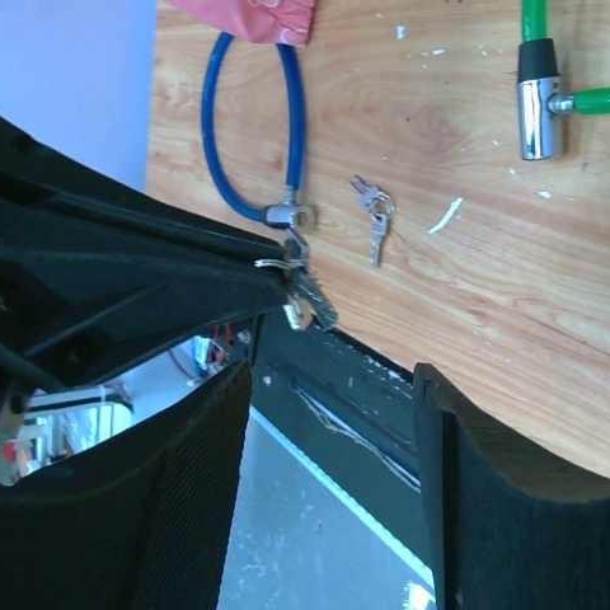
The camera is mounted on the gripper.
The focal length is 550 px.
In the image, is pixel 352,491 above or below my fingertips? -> below
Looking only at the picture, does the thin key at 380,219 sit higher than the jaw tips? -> yes
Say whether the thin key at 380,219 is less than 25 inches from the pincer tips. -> yes
